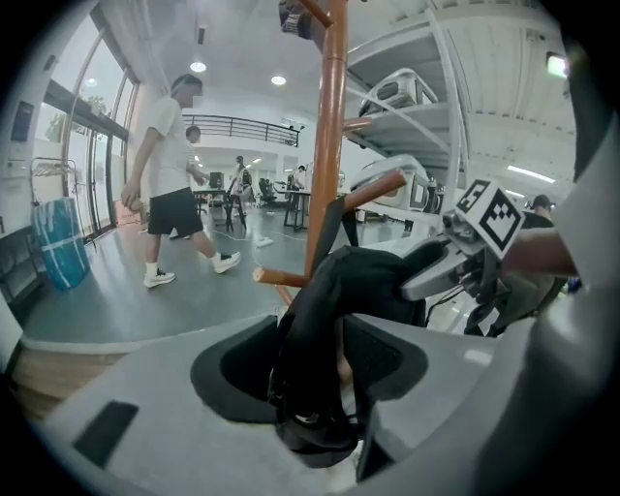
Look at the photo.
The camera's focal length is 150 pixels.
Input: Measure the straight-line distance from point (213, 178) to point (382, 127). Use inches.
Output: 158.6
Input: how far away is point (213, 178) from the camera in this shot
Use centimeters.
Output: 318.3
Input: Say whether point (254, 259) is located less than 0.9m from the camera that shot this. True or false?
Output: False.
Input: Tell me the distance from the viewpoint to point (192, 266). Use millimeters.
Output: 1345
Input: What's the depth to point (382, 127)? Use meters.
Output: 0.589
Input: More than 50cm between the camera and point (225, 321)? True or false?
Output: True.
